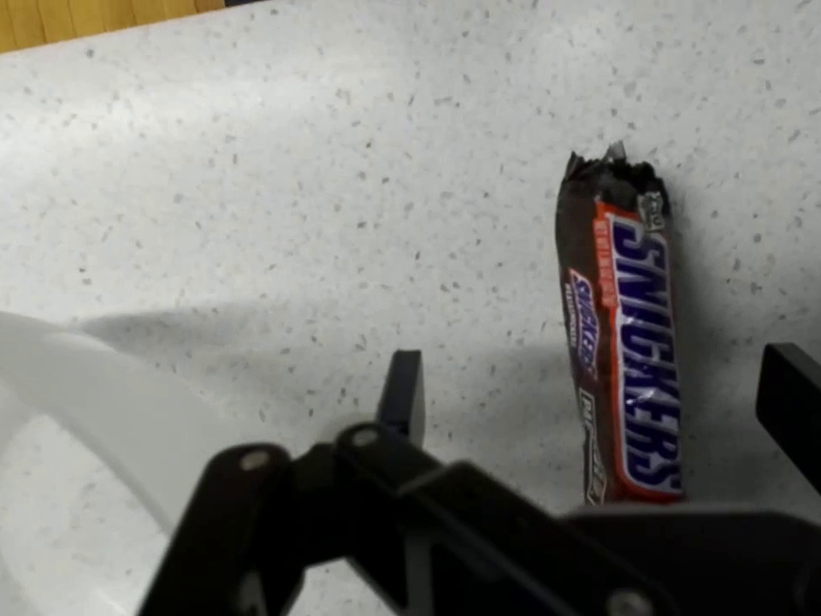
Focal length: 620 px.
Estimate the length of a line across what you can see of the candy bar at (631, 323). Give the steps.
True size ≈ 3.2 cm
Opposite edges: (564, 327), (672, 321)
Apparent size = sqrt((672 - 564)^2 + (327 - 321)^2) = 108 px
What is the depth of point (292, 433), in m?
0.22
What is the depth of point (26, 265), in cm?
21.9
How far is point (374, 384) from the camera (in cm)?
21.0
